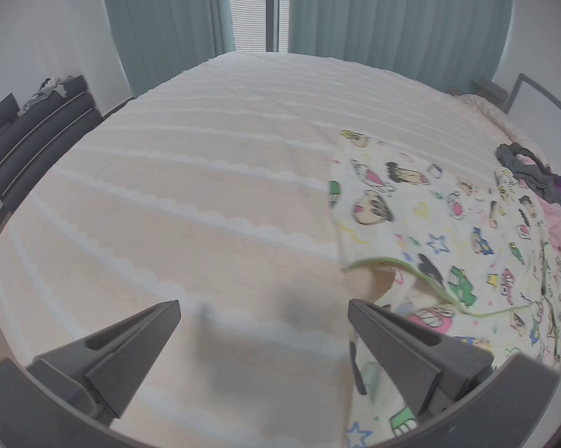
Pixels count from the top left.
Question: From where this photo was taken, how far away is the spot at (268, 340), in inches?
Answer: Close to 4.6 inches.

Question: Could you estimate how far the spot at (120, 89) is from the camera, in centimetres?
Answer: Roughly 117.0 centimetres.

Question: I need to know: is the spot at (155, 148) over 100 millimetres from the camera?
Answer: Yes.

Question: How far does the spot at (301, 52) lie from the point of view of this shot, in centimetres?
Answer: About 100.8 centimetres from the camera.

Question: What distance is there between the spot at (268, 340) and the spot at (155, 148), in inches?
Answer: Best guess: 11.6 inches.

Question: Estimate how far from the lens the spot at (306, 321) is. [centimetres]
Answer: Looks like 12.6 centimetres.

